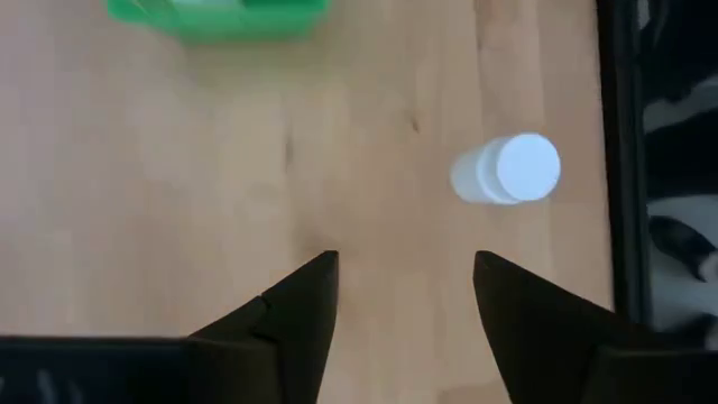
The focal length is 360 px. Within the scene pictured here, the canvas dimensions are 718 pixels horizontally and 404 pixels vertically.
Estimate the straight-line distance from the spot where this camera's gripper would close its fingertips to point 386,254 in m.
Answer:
0.144

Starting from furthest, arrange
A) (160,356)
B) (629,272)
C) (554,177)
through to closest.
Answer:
(629,272) > (554,177) > (160,356)

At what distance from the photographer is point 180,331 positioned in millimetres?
236

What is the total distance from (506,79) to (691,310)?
22.6 cm

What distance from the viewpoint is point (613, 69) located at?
0.265 metres

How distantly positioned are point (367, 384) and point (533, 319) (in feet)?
0.678

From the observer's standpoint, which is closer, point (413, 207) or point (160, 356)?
point (160, 356)

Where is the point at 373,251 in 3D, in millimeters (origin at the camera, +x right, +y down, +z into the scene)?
(7, 32, 251)

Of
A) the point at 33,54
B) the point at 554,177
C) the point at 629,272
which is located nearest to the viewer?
the point at 554,177

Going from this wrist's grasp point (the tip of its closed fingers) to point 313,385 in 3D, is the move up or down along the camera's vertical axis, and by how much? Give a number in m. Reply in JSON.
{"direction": "down", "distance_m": 0.022}

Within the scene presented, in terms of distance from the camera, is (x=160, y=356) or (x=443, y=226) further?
(x=443, y=226)

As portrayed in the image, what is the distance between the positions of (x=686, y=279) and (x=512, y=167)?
0.203 metres

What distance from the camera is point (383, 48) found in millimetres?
255

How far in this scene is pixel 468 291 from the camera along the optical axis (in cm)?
25.8

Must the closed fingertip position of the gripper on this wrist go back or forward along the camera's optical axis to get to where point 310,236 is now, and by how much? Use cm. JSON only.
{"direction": "forward", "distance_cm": 13.8}

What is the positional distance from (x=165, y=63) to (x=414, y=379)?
0.900 ft

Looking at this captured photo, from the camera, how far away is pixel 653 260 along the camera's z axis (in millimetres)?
271

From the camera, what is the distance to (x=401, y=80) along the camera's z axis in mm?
256

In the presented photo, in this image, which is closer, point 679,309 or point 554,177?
point 554,177

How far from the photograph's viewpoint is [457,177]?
0.245 metres

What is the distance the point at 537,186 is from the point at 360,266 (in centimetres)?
12.2

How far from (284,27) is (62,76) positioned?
14.8 centimetres

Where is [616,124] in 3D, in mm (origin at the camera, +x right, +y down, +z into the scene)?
(188, -60, 266)

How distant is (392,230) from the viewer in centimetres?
25.3

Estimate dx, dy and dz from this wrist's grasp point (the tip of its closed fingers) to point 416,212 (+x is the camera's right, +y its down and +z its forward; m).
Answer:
(0.028, -0.014, 0.146)

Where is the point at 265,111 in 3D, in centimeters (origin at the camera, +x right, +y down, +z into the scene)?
(-6.6, -6.4, 24.7)

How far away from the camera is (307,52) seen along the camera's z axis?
0.251 meters
